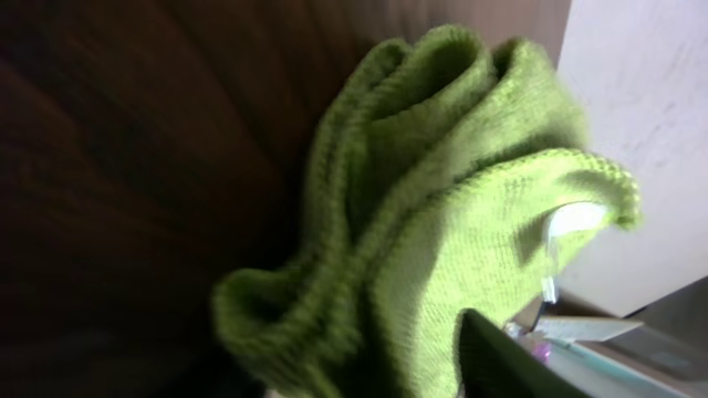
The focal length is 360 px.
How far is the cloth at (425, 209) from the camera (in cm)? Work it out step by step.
True size ≈ 9.6 cm
Edge pixels: (253, 374), (558, 84)
Size in pixels = sqrt((558 - 253)^2 + (374 - 84)^2) = 421 px
Distance = focal length * true size / size in pixels = 360 * 9.6 / 421 = 8.2 cm
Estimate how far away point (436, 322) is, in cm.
10.8
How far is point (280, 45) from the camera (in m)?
0.070
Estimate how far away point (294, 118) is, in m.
0.080
